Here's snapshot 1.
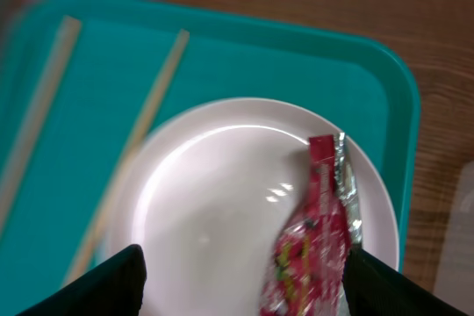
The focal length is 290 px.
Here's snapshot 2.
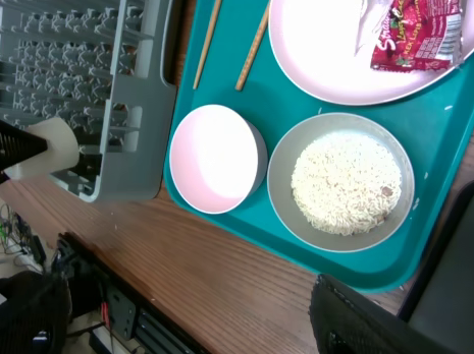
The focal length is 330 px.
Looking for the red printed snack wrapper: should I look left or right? Right.
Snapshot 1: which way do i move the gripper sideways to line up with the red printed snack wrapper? Right.
